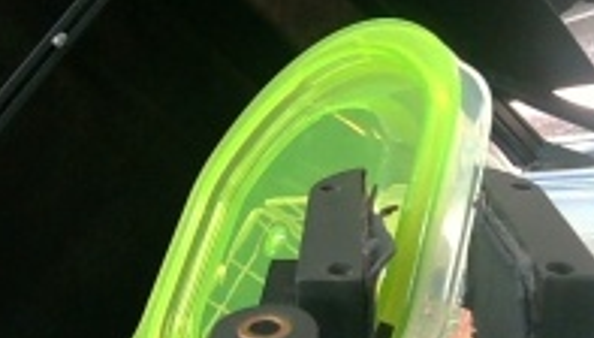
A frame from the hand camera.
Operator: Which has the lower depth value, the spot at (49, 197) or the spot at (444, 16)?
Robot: The spot at (49, 197)
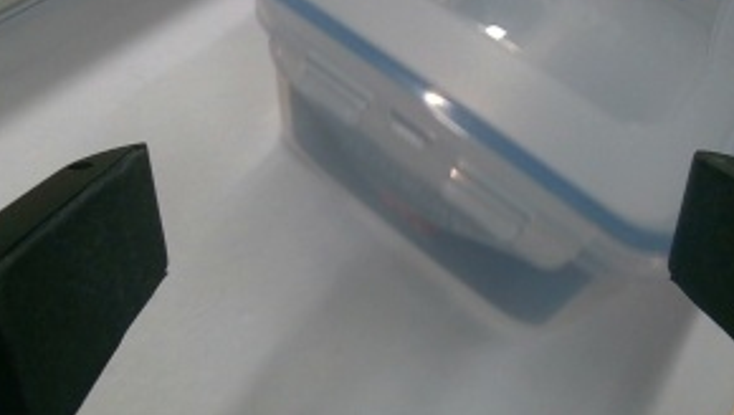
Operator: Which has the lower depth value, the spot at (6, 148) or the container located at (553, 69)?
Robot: The container located at (553, 69)
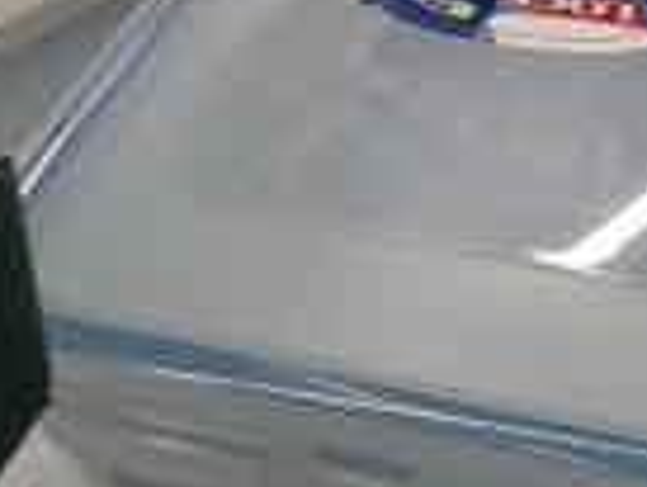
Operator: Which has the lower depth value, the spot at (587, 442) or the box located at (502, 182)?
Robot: The spot at (587, 442)
